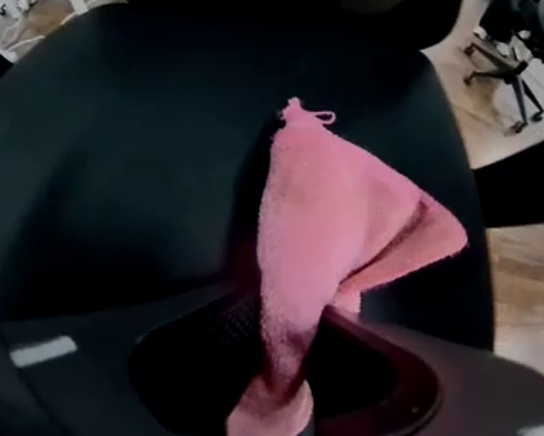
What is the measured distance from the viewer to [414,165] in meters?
0.129

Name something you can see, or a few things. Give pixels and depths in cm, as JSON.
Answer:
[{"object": "pink cloth", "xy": [327, 227], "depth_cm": 10.1}]

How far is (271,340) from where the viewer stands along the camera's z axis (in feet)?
0.322

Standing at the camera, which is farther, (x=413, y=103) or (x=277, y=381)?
(x=413, y=103)

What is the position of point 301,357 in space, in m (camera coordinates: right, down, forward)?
(0.012, 0.061, 0.096)

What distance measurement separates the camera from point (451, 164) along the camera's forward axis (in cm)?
12.9

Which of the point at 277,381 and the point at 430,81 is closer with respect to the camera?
the point at 277,381

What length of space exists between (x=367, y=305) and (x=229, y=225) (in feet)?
0.284

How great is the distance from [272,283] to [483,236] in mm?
132

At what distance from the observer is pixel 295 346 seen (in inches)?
3.79

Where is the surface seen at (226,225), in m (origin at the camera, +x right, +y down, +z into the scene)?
(-0.023, 0.004, 0.121)

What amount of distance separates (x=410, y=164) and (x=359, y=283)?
8.3 centimetres

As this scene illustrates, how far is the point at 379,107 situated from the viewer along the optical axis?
14.4 centimetres

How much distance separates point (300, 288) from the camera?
0.098 m

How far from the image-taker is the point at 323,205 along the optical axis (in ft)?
0.334

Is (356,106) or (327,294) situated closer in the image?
(327,294)

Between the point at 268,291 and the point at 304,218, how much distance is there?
36mm

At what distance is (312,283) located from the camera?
0.098 metres
